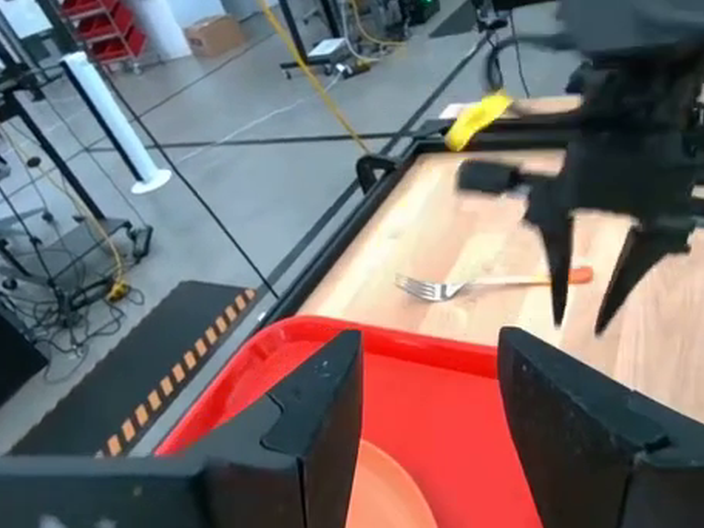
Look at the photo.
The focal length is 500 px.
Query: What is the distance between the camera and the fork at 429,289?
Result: 0.57 metres
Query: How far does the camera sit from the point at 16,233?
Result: 3.31 metres
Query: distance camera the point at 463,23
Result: 5.00 metres
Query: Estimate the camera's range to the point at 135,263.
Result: 3.20 metres
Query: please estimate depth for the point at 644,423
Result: 0.06 metres
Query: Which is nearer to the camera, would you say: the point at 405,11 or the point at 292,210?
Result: the point at 292,210
